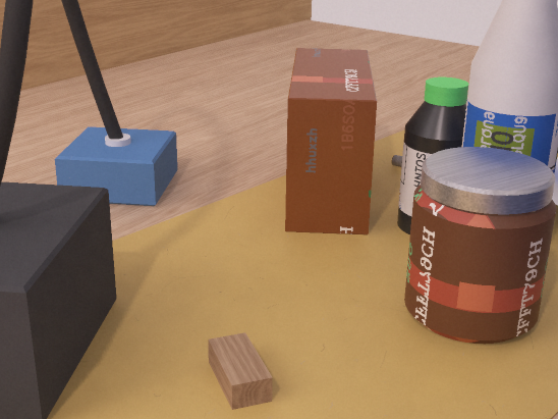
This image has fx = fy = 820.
> Estimate the distance from the camera to the spot at <527, 105>. Use a full sentence.
Looking through the camera, the spot at <527, 105> is about 492 millimeters away.
> Estimate the distance from the camera to the box at <330, 142>. Use a full sentence.
Looking through the camera, the box at <330, 142> is about 580 millimeters away.
> Estimate the distance from the camera to the block at <239, 371>. Use a full sentence.
Looking through the camera, the block at <239, 371> is about 420 millimeters away.
> Estimate the distance from the camera to the jar at <480, 244>. Use a full sentence.
Looking through the camera, the jar at <480, 244> is about 444 millimeters away.
